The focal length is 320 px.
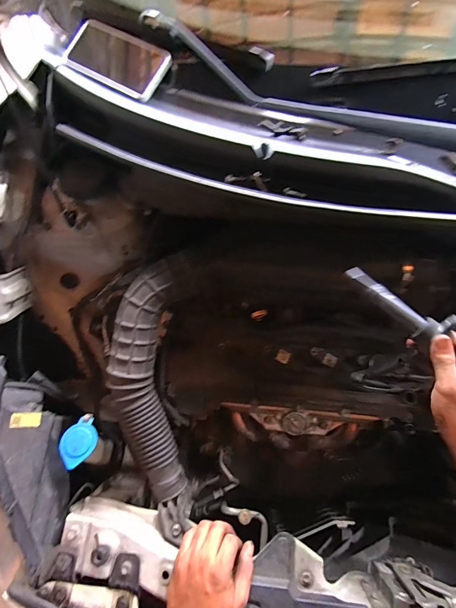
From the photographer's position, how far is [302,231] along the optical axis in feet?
1.69

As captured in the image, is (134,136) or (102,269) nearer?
(134,136)

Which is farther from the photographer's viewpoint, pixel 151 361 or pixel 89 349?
pixel 89 349

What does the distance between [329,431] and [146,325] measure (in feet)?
1.37

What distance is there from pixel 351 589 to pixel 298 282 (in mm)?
457

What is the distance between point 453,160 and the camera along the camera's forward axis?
1.480 ft

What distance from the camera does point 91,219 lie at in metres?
0.59

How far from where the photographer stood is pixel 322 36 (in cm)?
112.4

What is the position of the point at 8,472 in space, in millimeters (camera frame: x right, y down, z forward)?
(-306, 235, 445)

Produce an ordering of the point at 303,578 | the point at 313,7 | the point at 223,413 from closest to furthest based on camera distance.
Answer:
the point at 303,578, the point at 223,413, the point at 313,7

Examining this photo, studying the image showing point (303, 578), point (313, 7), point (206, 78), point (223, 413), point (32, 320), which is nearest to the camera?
point (303, 578)

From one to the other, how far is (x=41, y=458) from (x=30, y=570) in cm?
13.8

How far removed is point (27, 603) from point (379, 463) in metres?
0.66

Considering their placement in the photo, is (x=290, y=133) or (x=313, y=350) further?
(x=313, y=350)

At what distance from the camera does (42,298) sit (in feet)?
2.10

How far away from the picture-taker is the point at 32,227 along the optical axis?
1.932 feet

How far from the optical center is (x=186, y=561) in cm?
41.7

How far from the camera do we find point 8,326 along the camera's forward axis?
59.3cm

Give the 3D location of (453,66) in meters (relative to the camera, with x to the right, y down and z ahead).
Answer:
(0.297, -0.312, 0.419)

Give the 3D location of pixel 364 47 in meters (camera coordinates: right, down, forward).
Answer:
(0.473, -0.887, 1.102)

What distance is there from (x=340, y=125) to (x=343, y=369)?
1.244 feet

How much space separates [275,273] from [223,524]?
38.6cm

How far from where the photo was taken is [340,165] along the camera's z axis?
0.47 m
